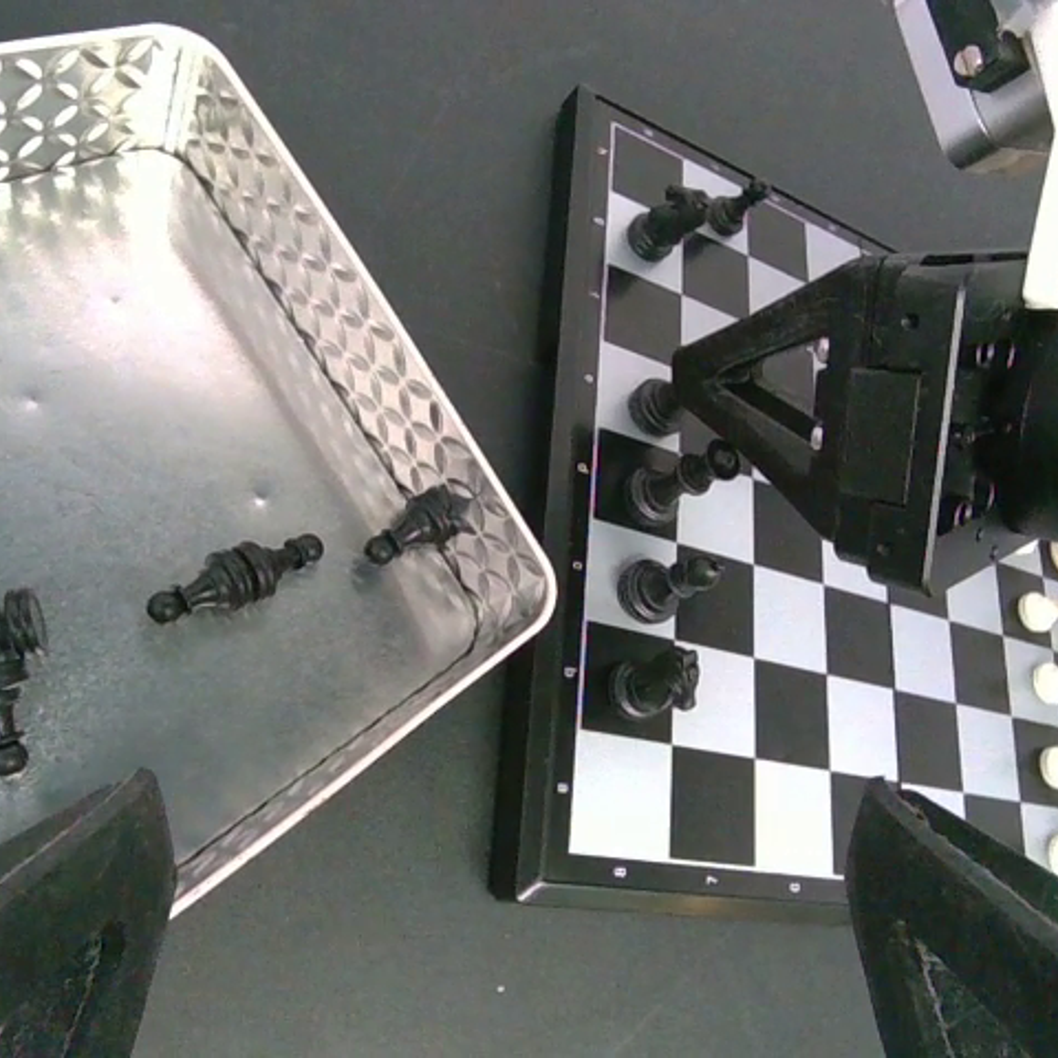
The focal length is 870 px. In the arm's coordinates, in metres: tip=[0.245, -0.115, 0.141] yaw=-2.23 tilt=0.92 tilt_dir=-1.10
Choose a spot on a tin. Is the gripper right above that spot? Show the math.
Tin: at (351, 364)
Going straight down, the gripper lands at: (298, 838)
Error right in the picture: about 0.011 m
Error up in the picture: about 0.124 m
Picture right, in the arm's axes = (cos(yaw), sin(yaw)) = (cos(-2.23), sin(-2.23)) = (-0.612, -0.790)
Picture up, in the arm's axes = (-sin(yaw), cos(yaw)) = (0.790, -0.612)
Move = error right * picture right + error up * picture up = 0.011 * (-0.612, -0.790) + 0.124 * (0.790, -0.612) = (0.091, -0.085) m
Goal = tip + move = (0.245, -0.115) + (0.091, -0.085) = (0.336, -0.200) m
Length of the move = sqrt(0.091^2 + (-0.085)^2) = 0.125 m
Lined up (within 0.02 m)? 0.125 >= 0.02, so no
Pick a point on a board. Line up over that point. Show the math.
Board: at (752, 739)
Going straight down, the gripper lands at: (298, 838)
Error right in the picture: about 0.149 m
Error up in the picture: about 0.031 m
Picture right, in the arm's axes = (cos(yaw), sin(yaw)) = (cos(-2.23), sin(-2.23)) = (-0.612, -0.790)
Picture up, in the arm's axes = (-sin(yaw), cos(yaw)) = (0.790, -0.612)
Move = error right * picture right + error up * picture up = 0.149 * (-0.612, -0.790) + 0.031 * (0.790, -0.612) = (-0.067, -0.137) m
Goal = tip + move = (0.245, -0.115) + (-0.067, -0.137) = (0.178, -0.252) m
Length of the move = sqrt((-0.067)^2 + (-0.137)^2) = 0.153 m
Lined up already (within 0.02 m)? 0.153 >= 0.02, so no
